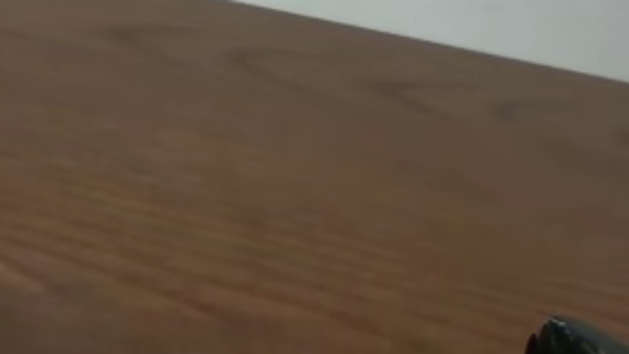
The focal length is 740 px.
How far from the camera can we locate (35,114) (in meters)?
0.40

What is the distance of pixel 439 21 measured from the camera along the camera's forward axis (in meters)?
0.64

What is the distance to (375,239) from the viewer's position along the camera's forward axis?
410 mm

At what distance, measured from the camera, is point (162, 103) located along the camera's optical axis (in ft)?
1.48

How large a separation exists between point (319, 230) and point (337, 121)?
11.5cm

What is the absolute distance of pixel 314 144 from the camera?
0.47 m

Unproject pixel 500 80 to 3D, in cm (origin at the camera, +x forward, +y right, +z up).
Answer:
(62.5, 14.6, 7.9)

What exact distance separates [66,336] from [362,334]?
0.13m

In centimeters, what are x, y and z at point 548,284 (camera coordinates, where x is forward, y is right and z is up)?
(42.7, 12.1, -5.6)

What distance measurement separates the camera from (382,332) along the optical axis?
0.36 meters

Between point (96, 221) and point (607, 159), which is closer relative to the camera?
point (96, 221)

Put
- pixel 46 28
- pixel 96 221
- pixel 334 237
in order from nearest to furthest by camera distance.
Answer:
pixel 96 221, pixel 334 237, pixel 46 28

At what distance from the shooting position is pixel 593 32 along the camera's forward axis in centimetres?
66.1

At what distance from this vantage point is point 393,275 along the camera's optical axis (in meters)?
0.39

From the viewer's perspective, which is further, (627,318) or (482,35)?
(482,35)

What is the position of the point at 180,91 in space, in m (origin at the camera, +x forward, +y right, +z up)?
(0.467, -0.086, 0.055)

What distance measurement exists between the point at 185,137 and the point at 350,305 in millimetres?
140

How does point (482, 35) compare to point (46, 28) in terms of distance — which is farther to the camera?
point (482, 35)

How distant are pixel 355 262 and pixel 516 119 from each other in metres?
0.24

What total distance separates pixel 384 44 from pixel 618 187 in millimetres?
199

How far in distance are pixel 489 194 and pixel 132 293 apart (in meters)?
0.24

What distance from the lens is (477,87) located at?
600 mm

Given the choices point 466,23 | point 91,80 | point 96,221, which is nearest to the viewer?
point 96,221
